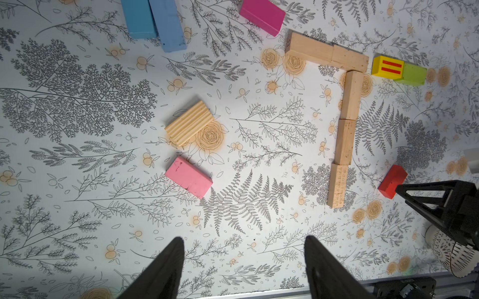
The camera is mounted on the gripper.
**Question:** Would the gripper have to move left or right to meet the ridged tan block seen at (197, 117)?
**Answer:** left

**Question:** Would the gripper have to move left or right to meet the red block seen at (396, 176)?
**Answer:** right

**Question:** Would the gripper have to move left or right to meet the pink block seen at (183, 173)?
**Answer:** left

**Question:** How far is the red block seen at (396, 176) from where the picture was taken?
**Answer:** 34.1 cm

**Question:** How far is it, along the gripper's heading, from the fingertips to the ridged tan block seen at (197, 117)?
**Answer:** 15.6 cm

**Question:** Tell me how much farther the gripper must advance to line up with the pink block seen at (183, 173).
**Answer:** 12.8 cm

